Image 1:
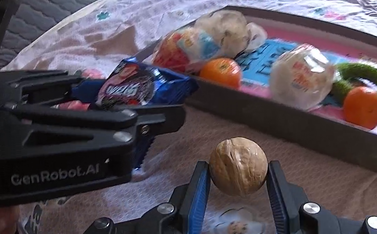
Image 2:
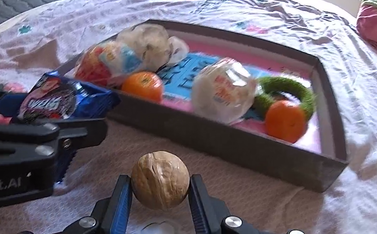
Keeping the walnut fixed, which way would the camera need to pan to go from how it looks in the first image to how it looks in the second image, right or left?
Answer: right
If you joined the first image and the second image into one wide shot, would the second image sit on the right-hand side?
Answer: yes
